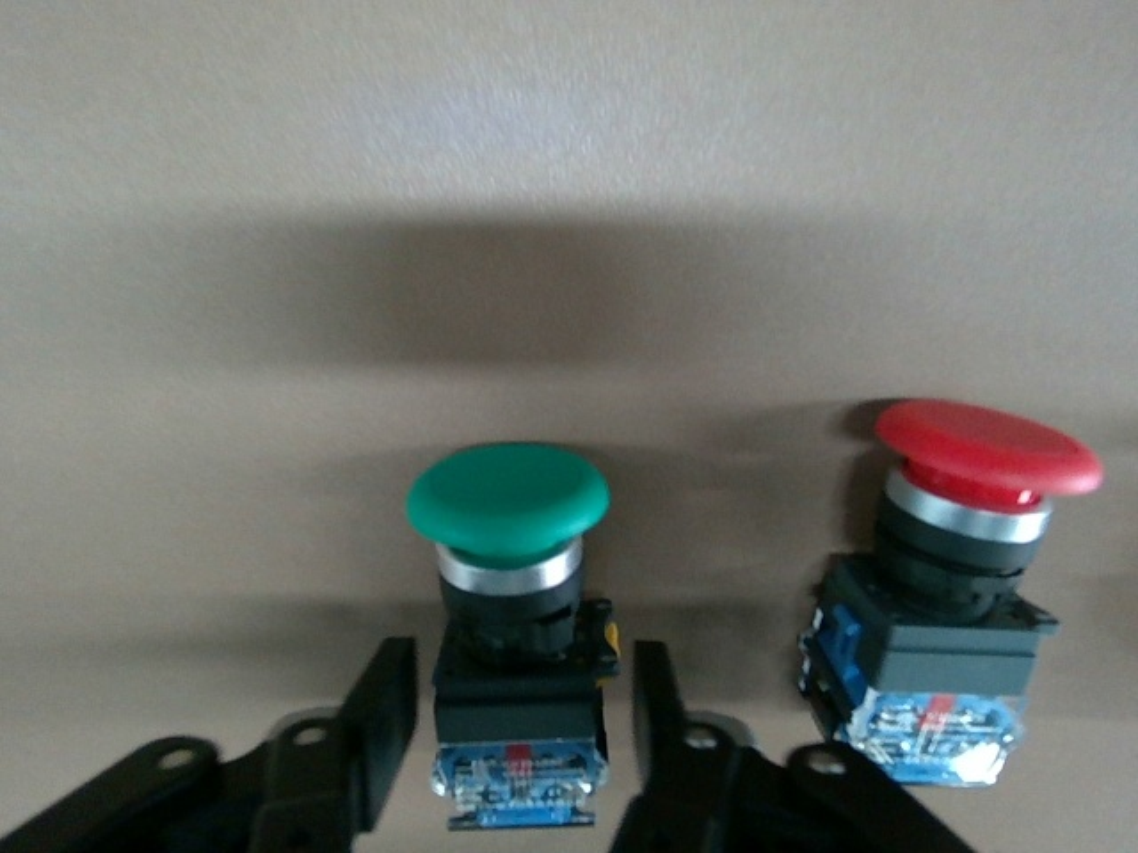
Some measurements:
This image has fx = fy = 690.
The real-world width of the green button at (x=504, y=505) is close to 4 centimetres.
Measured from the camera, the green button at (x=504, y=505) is 13 centimetres away.
